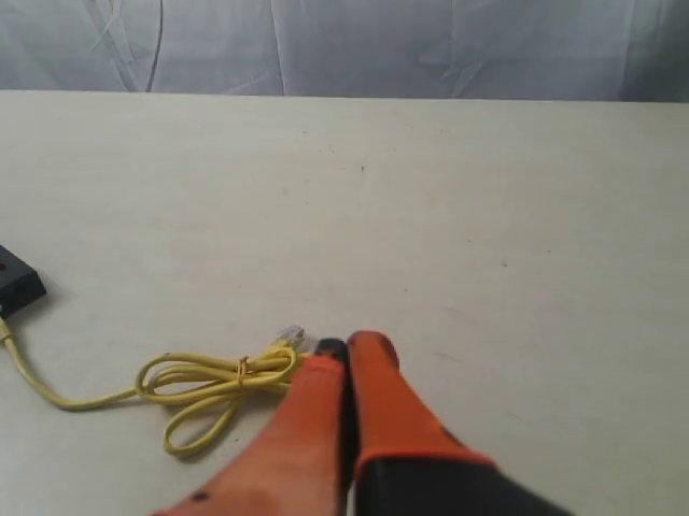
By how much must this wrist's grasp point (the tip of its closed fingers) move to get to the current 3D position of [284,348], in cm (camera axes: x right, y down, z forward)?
(-3.6, 3.3, 19.2)

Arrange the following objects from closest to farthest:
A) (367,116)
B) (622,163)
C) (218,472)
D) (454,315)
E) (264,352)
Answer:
(218,472) → (264,352) → (454,315) → (622,163) → (367,116)

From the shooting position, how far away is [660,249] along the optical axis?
41.1 cm

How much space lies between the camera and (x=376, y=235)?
443 millimetres

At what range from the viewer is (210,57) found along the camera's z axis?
855 millimetres

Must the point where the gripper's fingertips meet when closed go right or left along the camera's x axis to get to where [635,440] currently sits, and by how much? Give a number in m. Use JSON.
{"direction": "right", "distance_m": 0.154}

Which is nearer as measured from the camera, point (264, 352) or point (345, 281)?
point (264, 352)

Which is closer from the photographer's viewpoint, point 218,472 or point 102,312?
point 218,472

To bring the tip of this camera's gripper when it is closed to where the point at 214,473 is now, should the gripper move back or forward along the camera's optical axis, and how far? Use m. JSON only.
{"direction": "forward", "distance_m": 0.159}

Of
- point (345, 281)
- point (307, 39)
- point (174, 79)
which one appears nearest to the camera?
point (345, 281)

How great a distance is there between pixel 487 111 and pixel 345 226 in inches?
11.16

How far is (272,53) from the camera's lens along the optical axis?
2.698 ft

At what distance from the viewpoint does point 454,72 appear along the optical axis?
767 mm

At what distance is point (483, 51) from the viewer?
2.426ft

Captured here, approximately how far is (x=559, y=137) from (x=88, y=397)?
500mm

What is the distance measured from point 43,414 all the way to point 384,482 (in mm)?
315

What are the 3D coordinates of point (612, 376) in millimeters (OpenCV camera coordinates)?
(160, 84, 318)

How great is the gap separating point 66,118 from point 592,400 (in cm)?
67.2

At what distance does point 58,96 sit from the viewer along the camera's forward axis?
0.76 metres

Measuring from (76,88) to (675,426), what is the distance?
3.253 ft

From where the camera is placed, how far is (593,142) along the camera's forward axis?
556 mm

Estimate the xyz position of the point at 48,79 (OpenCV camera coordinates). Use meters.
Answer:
(-0.517, -0.276, 0.941)

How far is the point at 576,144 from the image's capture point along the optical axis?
21.87 inches

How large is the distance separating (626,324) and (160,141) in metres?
0.51

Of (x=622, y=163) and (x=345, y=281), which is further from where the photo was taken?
(x=622, y=163)

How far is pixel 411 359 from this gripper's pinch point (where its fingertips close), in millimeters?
224

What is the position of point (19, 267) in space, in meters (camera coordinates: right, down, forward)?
(-0.236, 0.023, 0.392)
